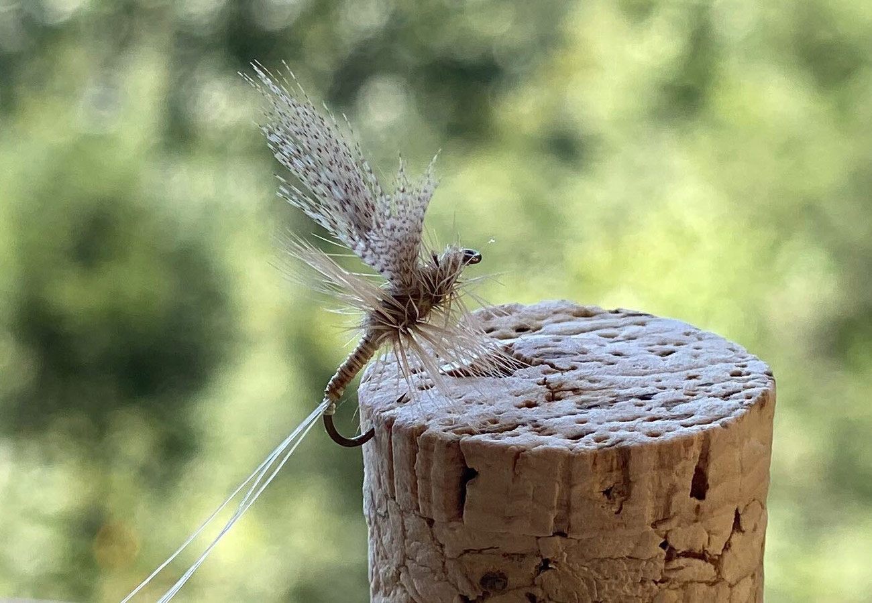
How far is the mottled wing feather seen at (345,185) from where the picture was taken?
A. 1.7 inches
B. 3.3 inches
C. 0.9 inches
B
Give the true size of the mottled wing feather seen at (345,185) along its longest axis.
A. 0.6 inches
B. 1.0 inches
A
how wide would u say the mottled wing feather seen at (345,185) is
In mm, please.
6 millimeters
